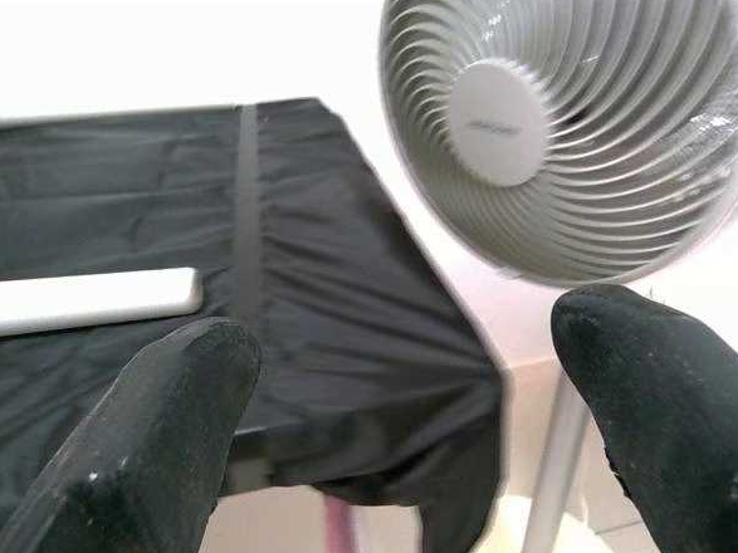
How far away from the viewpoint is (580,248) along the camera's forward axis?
340 millimetres

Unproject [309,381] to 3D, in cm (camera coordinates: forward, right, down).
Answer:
(22.5, -2.6, 4.7)

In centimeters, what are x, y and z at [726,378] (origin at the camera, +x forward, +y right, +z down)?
(6.4, 4.5, 1.3)

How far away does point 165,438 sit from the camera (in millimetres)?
64

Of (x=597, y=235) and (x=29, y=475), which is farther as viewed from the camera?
(x=597, y=235)

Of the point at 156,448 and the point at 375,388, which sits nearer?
the point at 156,448

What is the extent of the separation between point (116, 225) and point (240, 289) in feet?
0.395

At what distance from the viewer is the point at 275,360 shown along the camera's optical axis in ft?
0.768

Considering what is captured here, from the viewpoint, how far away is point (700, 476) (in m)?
0.061

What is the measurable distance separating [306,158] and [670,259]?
0.321m

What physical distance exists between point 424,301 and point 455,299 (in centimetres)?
1.9

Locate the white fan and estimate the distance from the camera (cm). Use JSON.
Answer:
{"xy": [562, 121], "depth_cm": 31.4}

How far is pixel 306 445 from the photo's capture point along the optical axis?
0.198m

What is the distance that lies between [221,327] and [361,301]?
7.59 inches

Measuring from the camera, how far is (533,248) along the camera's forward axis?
1.236 ft

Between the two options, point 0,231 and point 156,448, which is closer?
point 156,448

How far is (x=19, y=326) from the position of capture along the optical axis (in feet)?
0.759

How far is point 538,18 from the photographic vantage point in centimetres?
30.4
